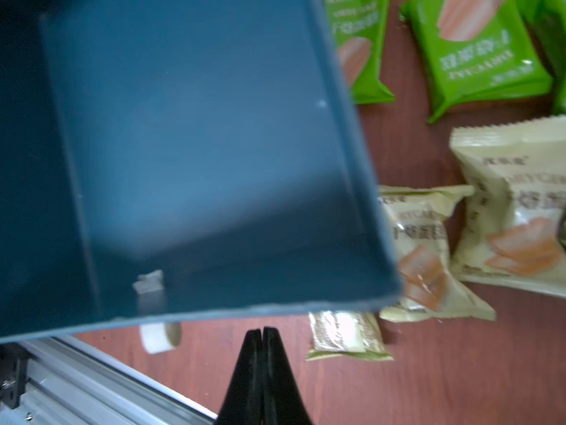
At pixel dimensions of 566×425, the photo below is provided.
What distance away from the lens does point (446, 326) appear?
0.149 meters

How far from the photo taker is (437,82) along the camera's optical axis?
0.139 meters

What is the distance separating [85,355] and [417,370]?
33.5cm

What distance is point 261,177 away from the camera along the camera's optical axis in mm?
116

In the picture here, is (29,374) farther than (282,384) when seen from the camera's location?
Yes

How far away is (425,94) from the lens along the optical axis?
15.4 centimetres

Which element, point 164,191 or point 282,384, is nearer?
point 282,384

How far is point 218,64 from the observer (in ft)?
0.383

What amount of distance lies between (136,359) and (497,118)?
34.4 centimetres

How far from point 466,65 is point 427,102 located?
2.3 cm

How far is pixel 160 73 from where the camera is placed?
0.412ft

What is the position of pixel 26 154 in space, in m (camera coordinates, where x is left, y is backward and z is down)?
(0.152, -0.128, -0.032)

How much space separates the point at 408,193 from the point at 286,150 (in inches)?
2.85

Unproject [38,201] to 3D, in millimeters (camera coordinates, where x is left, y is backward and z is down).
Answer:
(145, -129, -6)

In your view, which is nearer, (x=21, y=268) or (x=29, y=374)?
(x=21, y=268)

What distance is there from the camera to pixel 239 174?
118mm

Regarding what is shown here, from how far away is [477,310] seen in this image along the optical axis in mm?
126
